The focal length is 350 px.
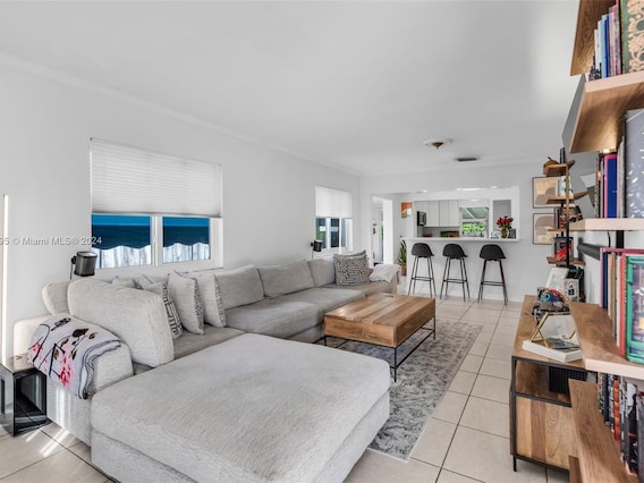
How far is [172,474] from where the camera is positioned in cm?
149

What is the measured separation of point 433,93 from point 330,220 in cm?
376

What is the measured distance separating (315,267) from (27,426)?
11.5ft

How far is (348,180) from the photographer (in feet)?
23.3

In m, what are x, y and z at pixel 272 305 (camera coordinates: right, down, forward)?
(-0.52, 0.67, 3.72)

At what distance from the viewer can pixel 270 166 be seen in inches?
195

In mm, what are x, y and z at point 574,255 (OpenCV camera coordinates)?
(2623, 147, 3699)

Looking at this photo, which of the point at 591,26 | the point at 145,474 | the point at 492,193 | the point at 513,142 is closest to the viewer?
the point at 591,26

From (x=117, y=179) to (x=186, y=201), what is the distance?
74 centimetres

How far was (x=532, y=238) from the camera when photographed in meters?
6.02

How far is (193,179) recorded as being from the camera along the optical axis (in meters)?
3.89

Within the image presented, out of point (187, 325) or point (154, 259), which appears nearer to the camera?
point (187, 325)

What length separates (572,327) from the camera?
87.7 inches

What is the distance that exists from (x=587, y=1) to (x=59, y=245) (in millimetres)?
3439

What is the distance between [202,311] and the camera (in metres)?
2.93

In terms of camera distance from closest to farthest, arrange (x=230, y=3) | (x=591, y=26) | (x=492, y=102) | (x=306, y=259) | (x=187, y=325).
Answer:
(x=591, y=26) < (x=230, y=3) < (x=187, y=325) < (x=492, y=102) < (x=306, y=259)

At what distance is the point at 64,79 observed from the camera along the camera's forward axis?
9.13 ft

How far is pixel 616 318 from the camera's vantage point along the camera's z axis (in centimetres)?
92

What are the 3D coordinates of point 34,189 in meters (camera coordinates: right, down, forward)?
(-2.18, -0.39, 2.67)

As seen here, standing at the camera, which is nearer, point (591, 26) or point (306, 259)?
point (591, 26)

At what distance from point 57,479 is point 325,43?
291 centimetres

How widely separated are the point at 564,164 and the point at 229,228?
3377mm
